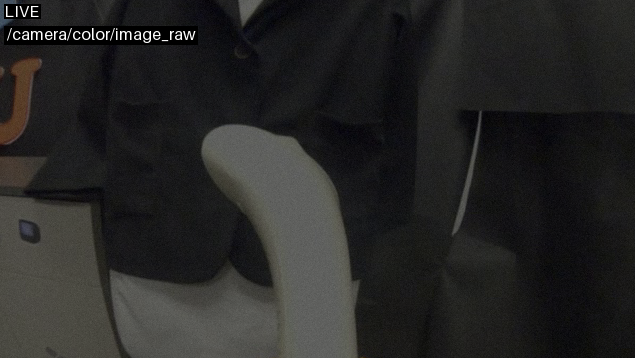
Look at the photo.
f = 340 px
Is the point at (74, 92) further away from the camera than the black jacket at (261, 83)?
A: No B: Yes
B
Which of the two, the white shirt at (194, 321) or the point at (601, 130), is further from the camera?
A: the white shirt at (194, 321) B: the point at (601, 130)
B
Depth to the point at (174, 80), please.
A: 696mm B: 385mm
B
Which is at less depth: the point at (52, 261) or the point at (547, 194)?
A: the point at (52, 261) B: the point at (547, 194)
A
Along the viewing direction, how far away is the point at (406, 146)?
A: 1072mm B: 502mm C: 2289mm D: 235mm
B
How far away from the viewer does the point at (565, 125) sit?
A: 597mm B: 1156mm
A
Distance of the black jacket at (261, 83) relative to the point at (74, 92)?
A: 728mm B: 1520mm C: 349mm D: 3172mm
A
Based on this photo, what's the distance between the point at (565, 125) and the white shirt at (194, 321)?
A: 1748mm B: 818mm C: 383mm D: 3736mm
B
